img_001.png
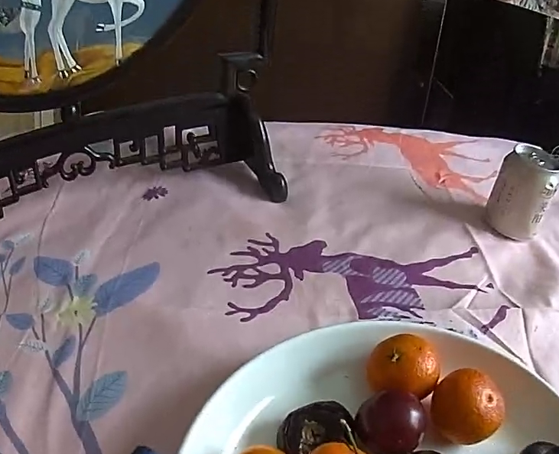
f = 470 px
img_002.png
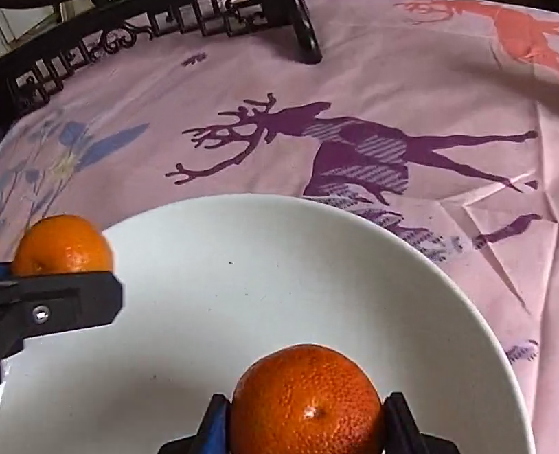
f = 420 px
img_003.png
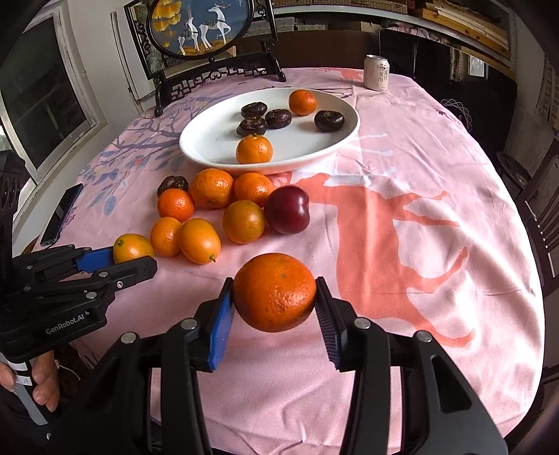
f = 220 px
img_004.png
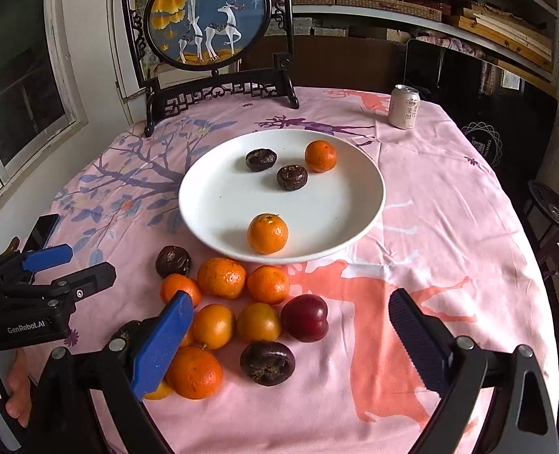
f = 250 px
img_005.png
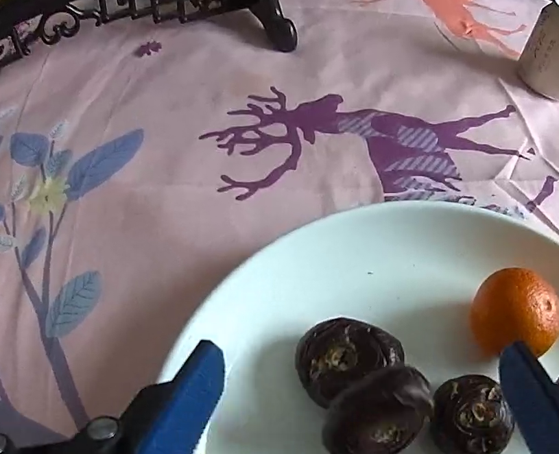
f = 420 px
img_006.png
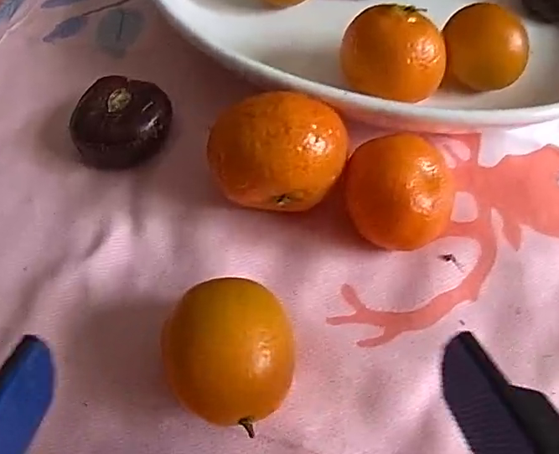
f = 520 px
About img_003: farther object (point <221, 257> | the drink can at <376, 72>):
the drink can at <376, 72>
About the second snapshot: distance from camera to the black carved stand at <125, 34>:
39.6 centimeters
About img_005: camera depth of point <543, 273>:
18.9 centimeters
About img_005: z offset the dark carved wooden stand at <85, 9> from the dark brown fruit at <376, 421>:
17.1 centimeters
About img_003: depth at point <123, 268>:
11.8 centimeters
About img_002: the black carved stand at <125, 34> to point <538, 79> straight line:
39.4 centimeters
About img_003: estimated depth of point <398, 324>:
12.2 centimeters
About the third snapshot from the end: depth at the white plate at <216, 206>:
30.6 centimeters
